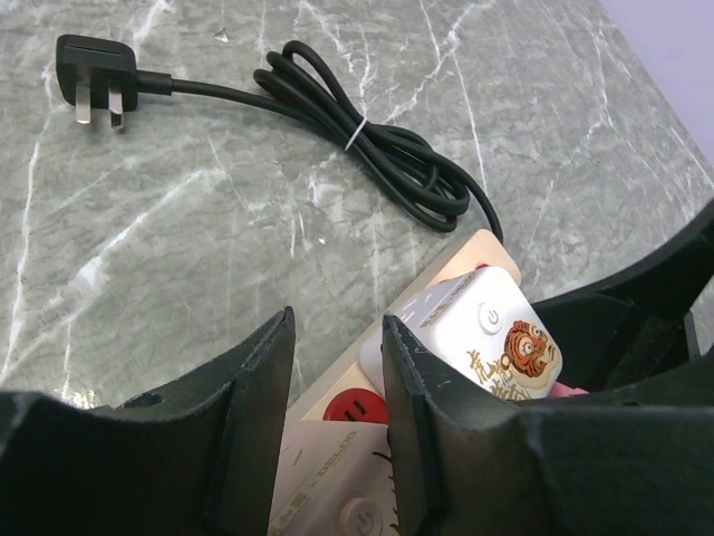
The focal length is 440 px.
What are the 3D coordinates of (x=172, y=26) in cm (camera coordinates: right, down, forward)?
(-11.8, -15.8, 27.9)

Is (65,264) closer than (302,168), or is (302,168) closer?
(65,264)

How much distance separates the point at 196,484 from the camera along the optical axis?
0.203 feet

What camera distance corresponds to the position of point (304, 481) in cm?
13.7

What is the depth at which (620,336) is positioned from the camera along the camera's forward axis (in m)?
0.18

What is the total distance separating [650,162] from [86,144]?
553 mm

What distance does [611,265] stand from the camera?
38.2cm

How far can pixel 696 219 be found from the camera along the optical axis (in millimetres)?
162

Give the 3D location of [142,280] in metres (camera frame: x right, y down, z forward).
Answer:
(-0.103, 0.005, 0.211)

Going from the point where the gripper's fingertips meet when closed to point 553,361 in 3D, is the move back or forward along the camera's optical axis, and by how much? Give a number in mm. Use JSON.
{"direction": "forward", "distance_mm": 31}

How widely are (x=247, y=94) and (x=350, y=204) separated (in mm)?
91

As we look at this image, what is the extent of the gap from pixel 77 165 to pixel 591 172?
43.3 cm

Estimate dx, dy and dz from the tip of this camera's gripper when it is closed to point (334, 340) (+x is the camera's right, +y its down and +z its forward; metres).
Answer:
(-0.006, 0.020, 0.092)

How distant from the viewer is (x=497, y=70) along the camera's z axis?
1.408ft

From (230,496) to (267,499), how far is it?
0.119ft

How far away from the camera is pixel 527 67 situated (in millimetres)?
458

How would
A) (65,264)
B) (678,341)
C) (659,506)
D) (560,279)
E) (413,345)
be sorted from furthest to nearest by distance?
(560,279) → (65,264) → (678,341) → (413,345) → (659,506)

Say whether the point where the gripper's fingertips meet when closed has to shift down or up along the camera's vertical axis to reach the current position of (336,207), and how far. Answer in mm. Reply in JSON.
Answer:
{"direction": "up", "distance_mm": 58}

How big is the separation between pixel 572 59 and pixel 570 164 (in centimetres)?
18.4

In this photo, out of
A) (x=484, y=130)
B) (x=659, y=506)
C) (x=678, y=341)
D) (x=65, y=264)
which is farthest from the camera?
(x=484, y=130)

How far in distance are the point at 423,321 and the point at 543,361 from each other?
5.4cm

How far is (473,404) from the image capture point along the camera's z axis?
0.07 meters

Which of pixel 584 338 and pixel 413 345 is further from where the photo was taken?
pixel 584 338

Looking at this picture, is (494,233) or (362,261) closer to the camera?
(362,261)

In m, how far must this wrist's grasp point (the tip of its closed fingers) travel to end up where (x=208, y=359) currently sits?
0.09

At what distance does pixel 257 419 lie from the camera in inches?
3.76

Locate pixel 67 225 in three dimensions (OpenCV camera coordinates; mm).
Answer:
(-137, -22, 206)
